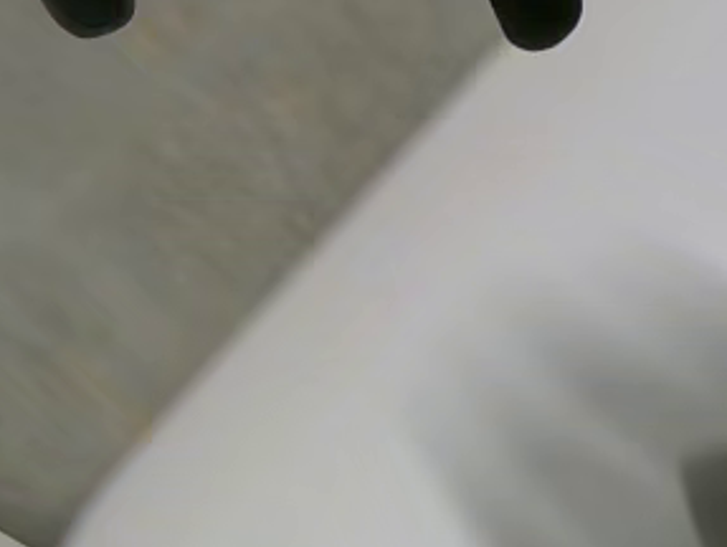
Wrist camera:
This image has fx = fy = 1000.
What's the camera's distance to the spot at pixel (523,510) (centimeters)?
26.3

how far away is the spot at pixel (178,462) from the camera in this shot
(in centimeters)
50.7

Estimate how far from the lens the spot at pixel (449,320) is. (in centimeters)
36.9

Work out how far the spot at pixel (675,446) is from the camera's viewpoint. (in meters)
0.234

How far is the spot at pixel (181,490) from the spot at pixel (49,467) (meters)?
0.130

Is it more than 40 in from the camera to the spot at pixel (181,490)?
No.

